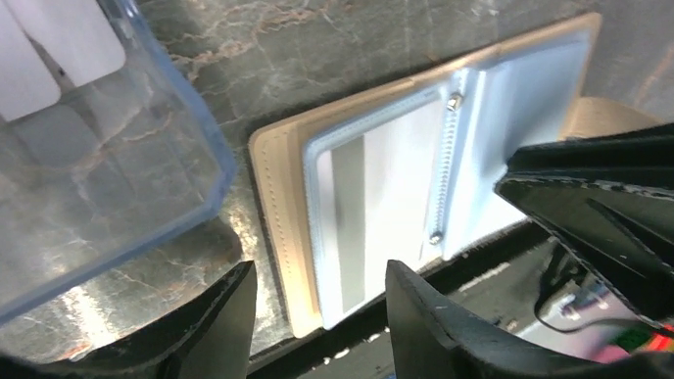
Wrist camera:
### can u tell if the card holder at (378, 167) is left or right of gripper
right

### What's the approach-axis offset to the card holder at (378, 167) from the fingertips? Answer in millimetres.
~35 millimeters

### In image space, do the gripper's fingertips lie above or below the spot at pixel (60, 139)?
below

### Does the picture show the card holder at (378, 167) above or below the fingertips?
above

